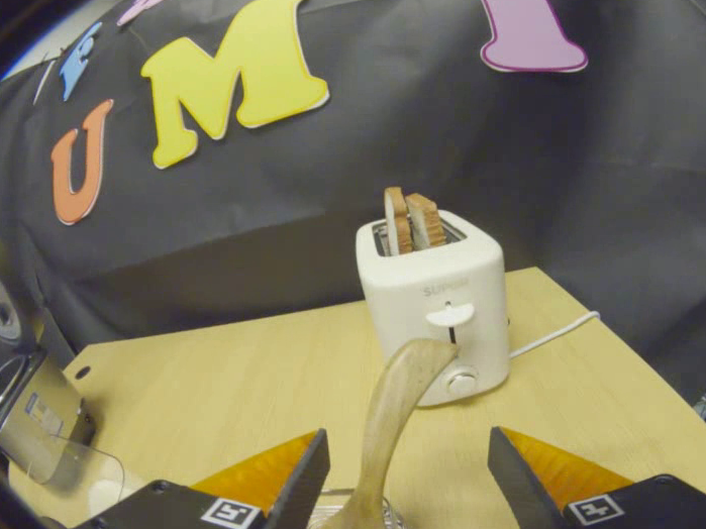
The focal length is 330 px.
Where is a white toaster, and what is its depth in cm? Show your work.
Position in the image: (434, 287)
Endpoints: (371, 317), (506, 298)
Span in the image = √((506 − 371)² + (317 − 298)²) = 136 px
Real span ≈ 11.4 cm
Depth = focal length × real span ÷ span in the image = 330 × 11.4 ÷ 136 = 27.7 cm
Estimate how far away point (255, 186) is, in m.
0.43
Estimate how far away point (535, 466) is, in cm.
10.3
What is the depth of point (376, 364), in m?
0.40
